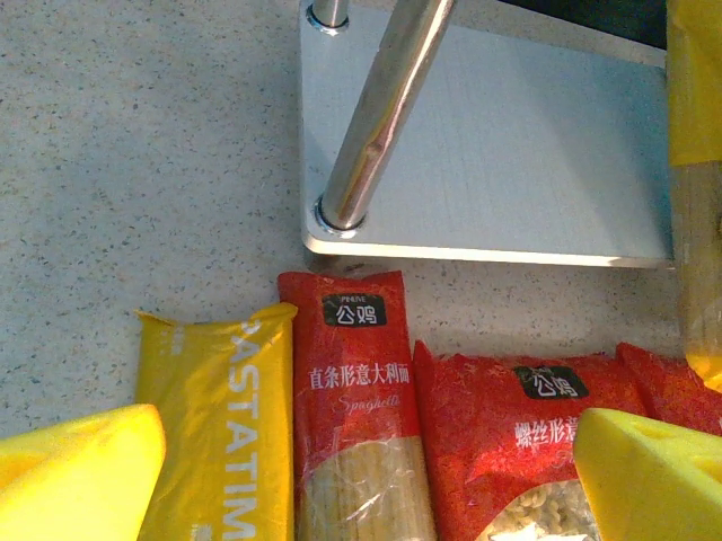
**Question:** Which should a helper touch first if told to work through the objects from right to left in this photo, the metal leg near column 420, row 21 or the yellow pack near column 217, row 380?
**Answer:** the metal leg

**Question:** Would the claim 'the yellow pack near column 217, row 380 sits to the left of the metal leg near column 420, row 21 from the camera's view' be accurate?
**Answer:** yes

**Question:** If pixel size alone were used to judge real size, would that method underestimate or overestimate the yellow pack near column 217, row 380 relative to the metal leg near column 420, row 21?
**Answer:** underestimate

